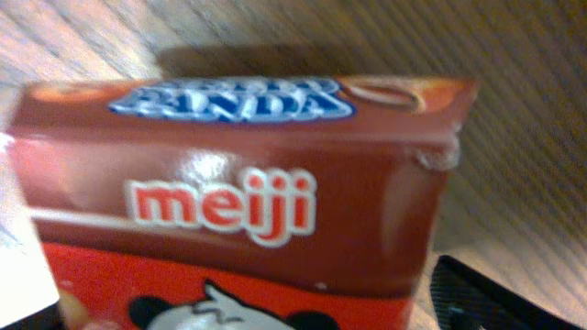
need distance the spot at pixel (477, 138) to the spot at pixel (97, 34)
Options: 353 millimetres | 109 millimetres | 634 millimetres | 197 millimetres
109 millimetres
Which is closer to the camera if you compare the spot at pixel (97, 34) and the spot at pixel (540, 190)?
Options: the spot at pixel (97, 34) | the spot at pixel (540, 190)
the spot at pixel (97, 34)
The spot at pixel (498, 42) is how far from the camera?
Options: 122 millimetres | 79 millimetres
79 millimetres
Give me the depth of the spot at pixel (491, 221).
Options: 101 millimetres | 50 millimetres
101 millimetres
